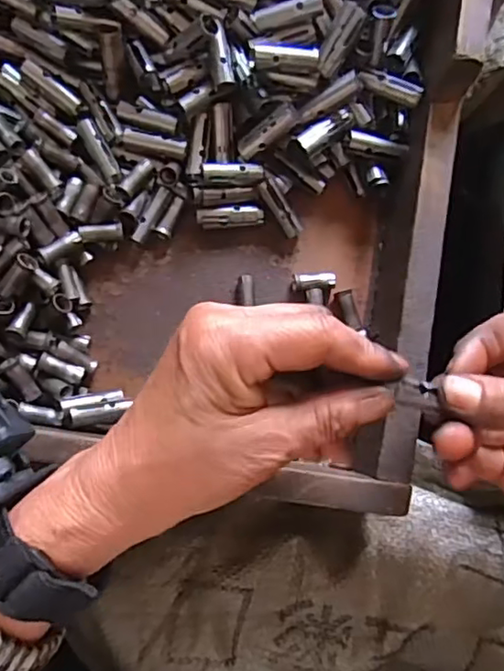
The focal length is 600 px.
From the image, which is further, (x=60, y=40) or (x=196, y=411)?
(x=60, y=40)

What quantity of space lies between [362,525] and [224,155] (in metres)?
0.235

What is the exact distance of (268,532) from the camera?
34.9cm

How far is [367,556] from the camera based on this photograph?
34.1cm

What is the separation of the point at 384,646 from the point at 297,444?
0.173m

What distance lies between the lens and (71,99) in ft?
1.116

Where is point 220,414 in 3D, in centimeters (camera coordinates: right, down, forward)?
(-1.1, 2.9, 21.5)

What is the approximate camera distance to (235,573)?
0.334 m

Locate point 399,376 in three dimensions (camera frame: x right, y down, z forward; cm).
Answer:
(5.9, 1.6, 23.9)

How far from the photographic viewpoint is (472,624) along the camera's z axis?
330 mm

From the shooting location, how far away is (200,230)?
35.9 cm

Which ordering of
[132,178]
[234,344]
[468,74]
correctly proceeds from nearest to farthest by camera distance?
1. [234,344]
2. [468,74]
3. [132,178]

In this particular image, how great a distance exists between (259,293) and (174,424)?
6.14 inches

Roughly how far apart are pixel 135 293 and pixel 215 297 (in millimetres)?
48

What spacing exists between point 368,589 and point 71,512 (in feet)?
0.627

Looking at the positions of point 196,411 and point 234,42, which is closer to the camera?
point 196,411

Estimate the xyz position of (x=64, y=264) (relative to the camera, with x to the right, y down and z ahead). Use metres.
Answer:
(-0.106, -0.041, 0.335)

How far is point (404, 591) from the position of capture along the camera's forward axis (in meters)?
0.330

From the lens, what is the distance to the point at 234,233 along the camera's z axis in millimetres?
361

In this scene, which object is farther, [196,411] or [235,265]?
[235,265]

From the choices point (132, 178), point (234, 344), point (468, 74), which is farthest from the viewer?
point (132, 178)

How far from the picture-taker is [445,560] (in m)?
0.332

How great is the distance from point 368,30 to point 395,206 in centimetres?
9.7
